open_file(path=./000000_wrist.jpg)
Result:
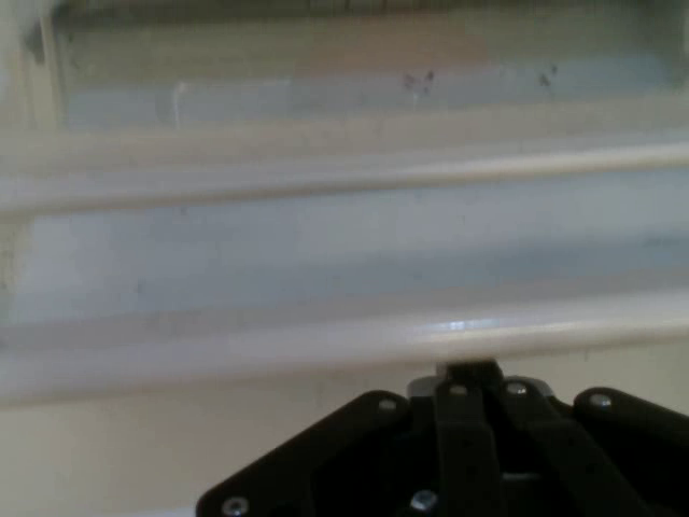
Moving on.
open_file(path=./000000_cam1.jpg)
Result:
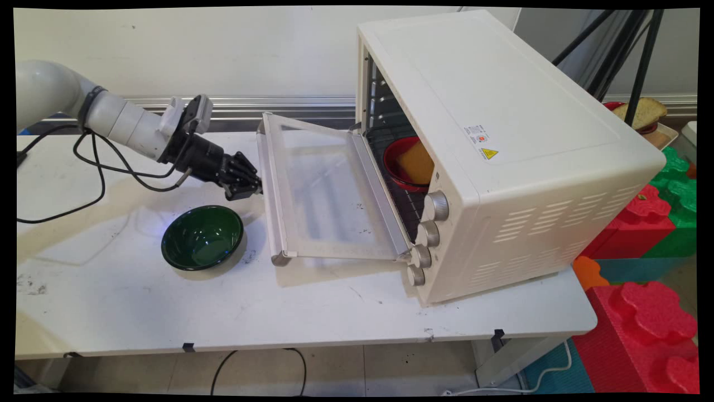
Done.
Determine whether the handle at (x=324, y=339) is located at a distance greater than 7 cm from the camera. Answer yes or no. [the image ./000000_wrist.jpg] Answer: Yes.
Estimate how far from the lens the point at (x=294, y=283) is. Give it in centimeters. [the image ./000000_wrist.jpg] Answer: About 30.5 cm.
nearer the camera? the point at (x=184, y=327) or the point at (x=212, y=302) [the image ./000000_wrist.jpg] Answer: The point at (x=184, y=327).
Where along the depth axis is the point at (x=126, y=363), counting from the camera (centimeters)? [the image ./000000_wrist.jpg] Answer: About 15.6 cm.
